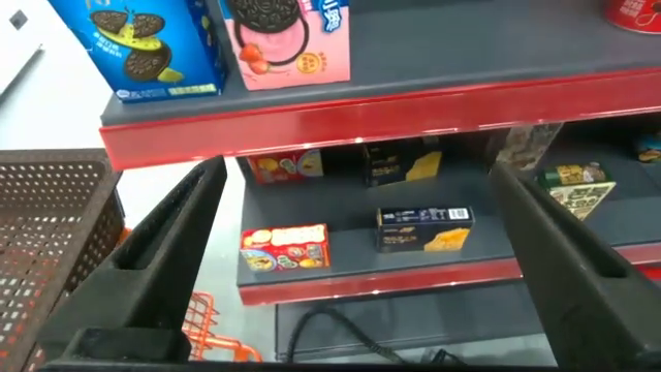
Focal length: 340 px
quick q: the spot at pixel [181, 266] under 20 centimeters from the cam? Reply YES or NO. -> YES
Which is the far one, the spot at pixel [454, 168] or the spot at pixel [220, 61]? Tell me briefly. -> The spot at pixel [454, 168] is more distant.
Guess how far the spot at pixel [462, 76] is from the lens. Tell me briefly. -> Close to 25.3 centimeters.
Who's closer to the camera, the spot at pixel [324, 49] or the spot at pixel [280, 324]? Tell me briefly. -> The spot at pixel [324, 49].
